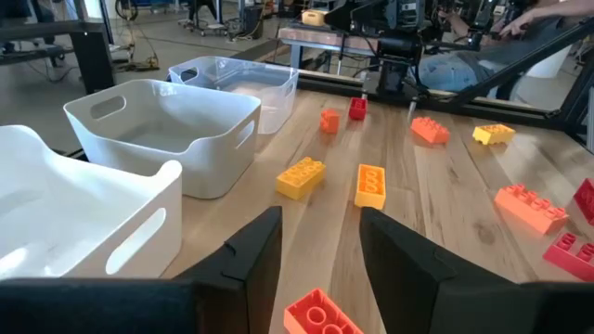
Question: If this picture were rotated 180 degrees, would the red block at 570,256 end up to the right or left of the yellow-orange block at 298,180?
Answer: Left

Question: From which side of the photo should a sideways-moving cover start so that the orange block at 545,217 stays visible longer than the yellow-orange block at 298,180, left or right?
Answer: Left

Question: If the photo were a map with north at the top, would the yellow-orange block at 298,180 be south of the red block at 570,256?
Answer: No

